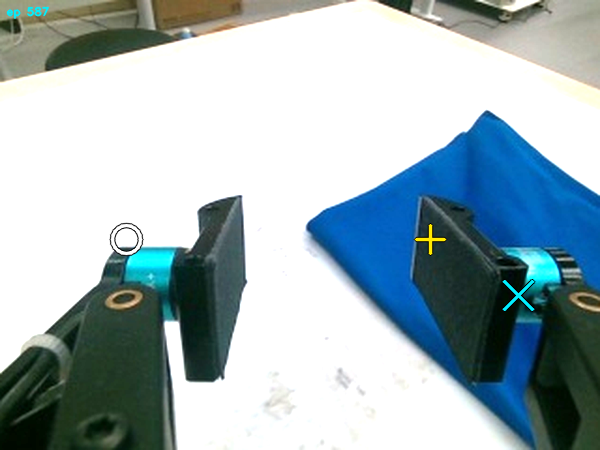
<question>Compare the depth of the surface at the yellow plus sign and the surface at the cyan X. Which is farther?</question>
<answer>surface at the yellow plus sign</answer>
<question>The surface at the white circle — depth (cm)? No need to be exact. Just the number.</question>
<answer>24</answer>
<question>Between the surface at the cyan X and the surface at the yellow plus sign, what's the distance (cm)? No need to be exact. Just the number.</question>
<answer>3</answer>
